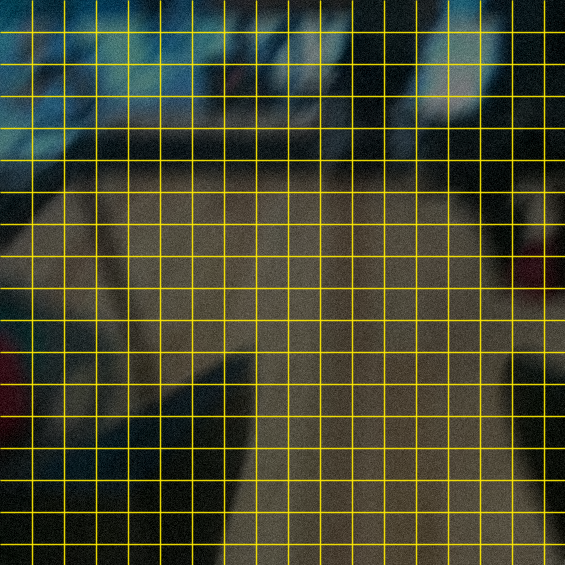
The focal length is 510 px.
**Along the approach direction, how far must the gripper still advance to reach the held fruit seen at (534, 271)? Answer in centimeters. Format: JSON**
{"estimate_cm": 25}

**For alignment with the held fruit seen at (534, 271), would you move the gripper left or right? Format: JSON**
{"estimate": "right"}

